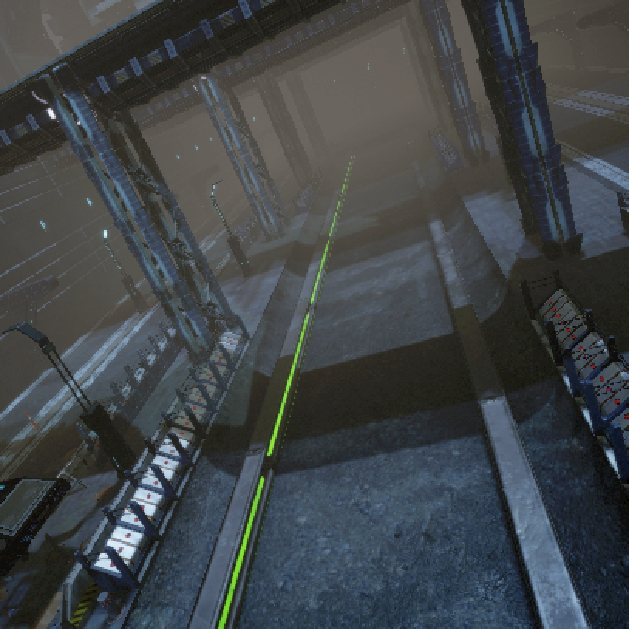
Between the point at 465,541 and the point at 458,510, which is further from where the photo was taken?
the point at 458,510

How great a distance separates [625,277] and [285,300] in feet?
48.0

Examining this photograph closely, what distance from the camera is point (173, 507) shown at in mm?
13203

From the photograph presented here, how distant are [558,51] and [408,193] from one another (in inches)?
1169

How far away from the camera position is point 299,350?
2021 centimetres

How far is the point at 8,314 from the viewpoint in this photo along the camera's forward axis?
87.5 ft

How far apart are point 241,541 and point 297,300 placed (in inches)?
511

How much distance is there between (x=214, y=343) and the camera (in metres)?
20.0

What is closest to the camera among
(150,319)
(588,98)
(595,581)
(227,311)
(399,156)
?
(595,581)

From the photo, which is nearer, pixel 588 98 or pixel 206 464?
pixel 206 464

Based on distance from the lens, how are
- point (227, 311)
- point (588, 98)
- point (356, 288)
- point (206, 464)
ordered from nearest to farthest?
1. point (206, 464)
2. point (227, 311)
3. point (356, 288)
4. point (588, 98)

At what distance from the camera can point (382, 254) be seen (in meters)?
26.5

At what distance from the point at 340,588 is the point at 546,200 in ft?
41.0

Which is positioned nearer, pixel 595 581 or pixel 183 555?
pixel 595 581

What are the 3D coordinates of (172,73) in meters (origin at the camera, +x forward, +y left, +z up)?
(15.62, 4.74, 8.03)

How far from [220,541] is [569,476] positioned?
7.88m

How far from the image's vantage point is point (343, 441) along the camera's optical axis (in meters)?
14.7

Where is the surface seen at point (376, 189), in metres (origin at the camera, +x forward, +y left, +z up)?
(39.60, -4.88, 10.21)

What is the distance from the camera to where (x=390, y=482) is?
41.7ft

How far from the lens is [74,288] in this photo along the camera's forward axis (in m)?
32.0

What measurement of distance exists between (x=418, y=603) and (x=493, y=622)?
4.51 ft

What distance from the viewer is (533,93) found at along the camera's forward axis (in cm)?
1437

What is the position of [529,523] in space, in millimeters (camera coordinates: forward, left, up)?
(9643, -3905, -3784)
